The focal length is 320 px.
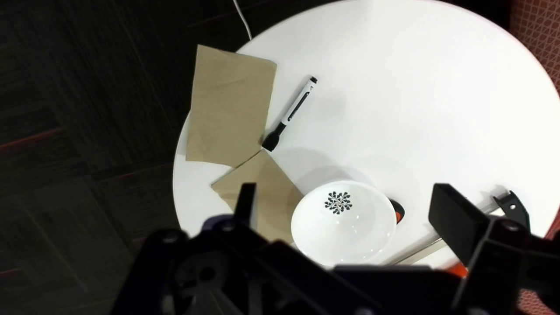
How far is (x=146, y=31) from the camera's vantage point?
3.345ft

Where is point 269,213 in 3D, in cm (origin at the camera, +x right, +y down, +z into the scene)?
(-2.1, 8.7, 51.0)

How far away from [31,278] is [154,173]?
855 millimetres

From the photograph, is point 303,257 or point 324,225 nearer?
point 303,257

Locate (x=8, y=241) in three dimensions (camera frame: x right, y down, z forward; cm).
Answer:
(-117.7, 35.5, 138.2)

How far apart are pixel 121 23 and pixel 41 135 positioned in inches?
21.01

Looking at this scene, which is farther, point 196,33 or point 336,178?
point 196,33

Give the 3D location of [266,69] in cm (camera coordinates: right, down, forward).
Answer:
(-2.1, -11.5, 41.5)

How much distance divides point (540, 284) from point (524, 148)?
45.4cm

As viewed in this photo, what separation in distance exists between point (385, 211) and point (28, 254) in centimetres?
161.5

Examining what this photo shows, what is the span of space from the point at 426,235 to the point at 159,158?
979mm

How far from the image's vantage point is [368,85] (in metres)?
0.433

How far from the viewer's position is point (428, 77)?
432 mm

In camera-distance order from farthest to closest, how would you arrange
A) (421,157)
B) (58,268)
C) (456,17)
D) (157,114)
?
1. (58,268)
2. (157,114)
3. (421,157)
4. (456,17)

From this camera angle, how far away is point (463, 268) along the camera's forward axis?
552 mm

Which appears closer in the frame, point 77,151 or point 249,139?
point 249,139

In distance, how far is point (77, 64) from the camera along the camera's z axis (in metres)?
1.067

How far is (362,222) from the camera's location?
0.490 meters

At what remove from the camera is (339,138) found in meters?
0.466

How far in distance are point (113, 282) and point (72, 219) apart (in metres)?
0.359

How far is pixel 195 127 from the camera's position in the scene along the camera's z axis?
0.441m

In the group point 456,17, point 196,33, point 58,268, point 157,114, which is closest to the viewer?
point 456,17

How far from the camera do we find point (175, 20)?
1.005 metres
